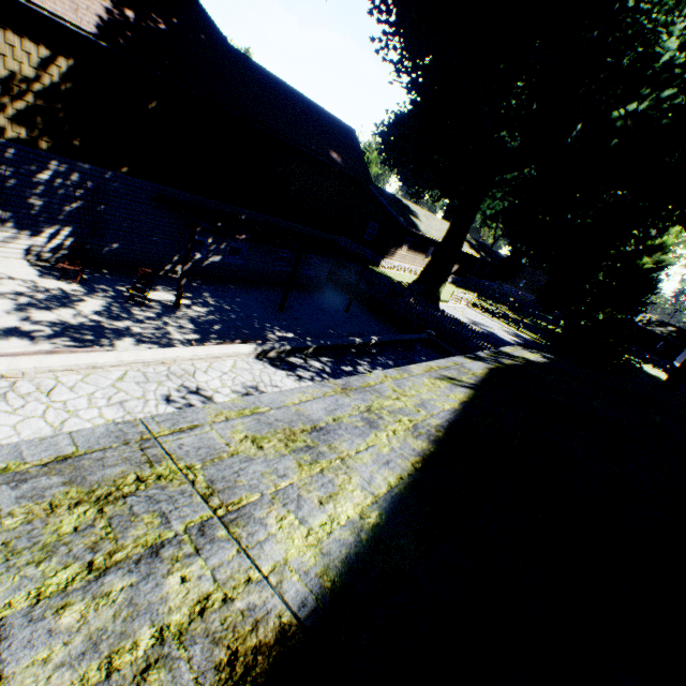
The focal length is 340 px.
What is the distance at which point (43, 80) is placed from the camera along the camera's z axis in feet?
31.4

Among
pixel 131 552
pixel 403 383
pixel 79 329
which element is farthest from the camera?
pixel 79 329

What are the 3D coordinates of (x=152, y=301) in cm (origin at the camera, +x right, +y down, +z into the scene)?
(-673, -146, 1214)

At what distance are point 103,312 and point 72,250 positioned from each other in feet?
9.05

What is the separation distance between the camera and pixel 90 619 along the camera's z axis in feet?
3.72

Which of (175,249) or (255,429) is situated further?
(175,249)

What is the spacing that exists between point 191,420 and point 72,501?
33.3 inches

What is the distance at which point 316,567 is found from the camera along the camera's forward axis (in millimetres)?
1506

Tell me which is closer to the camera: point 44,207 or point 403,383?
point 403,383

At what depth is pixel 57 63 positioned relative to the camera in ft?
31.4

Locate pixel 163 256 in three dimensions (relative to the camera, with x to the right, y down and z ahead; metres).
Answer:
(-7.47, -3.59, 14.27)

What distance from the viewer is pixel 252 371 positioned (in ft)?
28.8

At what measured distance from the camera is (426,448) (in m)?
2.74

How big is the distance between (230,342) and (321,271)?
12.5m

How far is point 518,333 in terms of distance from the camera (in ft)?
98.7

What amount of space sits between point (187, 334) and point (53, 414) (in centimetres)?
577

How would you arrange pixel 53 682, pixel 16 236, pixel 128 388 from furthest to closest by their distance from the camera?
pixel 16 236 → pixel 128 388 → pixel 53 682

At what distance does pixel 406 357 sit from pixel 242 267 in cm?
932

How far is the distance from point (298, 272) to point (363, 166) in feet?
23.3

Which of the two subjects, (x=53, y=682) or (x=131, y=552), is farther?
(x=131, y=552)

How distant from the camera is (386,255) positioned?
3209 centimetres

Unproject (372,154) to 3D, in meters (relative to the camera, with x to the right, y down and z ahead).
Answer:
(4.47, -28.54, 52.03)

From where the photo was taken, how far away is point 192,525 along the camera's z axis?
5.12 feet
